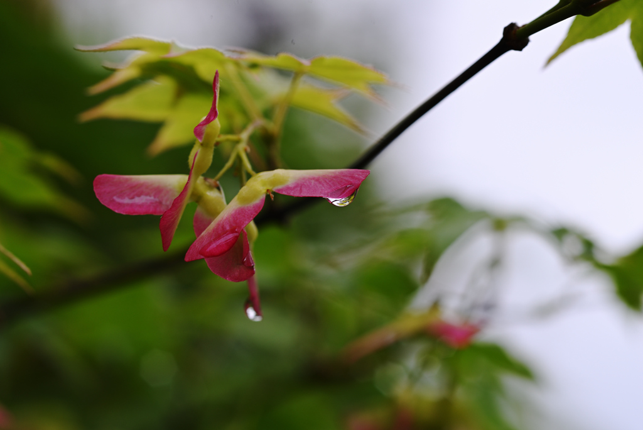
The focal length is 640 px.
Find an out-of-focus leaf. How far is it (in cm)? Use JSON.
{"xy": [324, 70], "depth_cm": 12.9}
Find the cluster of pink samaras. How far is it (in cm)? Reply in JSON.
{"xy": [213, 207], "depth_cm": 9.6}
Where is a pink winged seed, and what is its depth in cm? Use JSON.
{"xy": [249, 211], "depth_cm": 9.0}
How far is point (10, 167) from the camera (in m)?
0.152
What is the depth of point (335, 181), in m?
0.090
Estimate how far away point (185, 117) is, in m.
0.158
